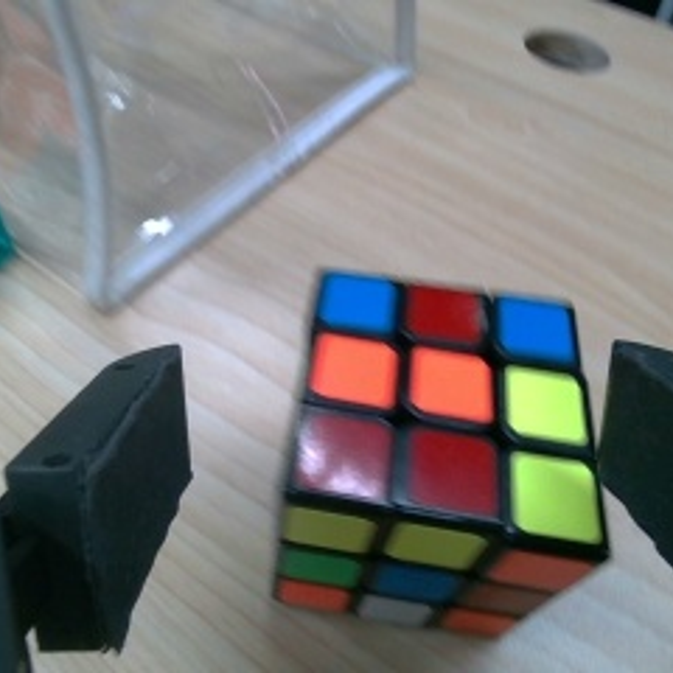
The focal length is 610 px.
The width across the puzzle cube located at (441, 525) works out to 5.3 cm.
